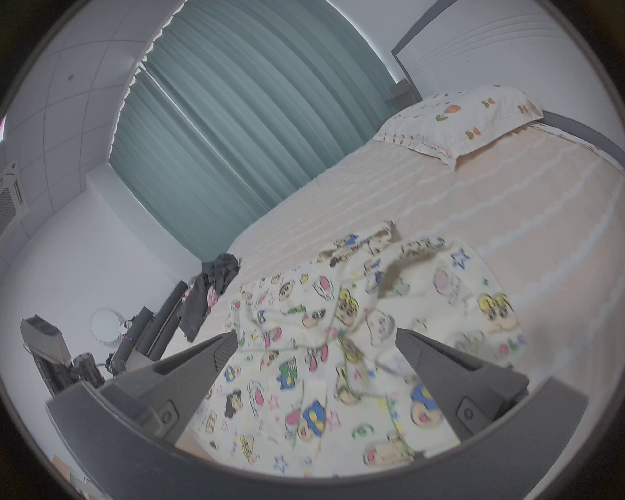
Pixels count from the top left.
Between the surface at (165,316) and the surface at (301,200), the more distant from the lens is the surface at (165,316).
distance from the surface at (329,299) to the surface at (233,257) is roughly 29.1 inches
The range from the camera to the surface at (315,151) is 53.7 inches.
